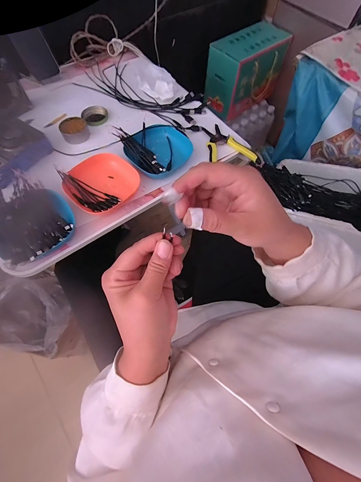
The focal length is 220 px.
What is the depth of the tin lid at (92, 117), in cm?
57.9
